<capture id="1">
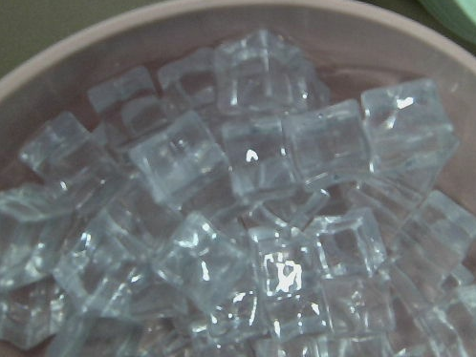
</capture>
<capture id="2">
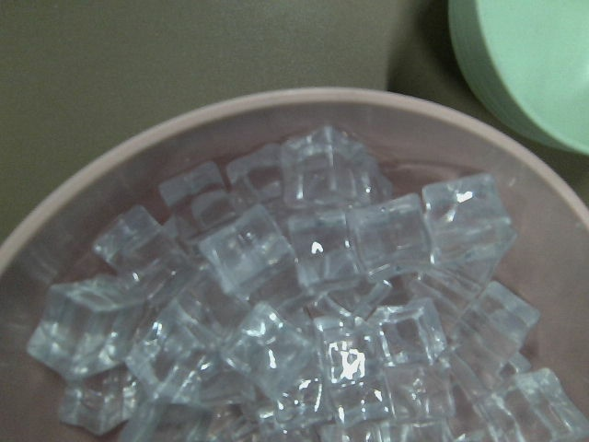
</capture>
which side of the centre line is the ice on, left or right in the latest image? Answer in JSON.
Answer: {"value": "right"}
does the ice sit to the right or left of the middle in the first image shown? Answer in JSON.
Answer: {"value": "right"}
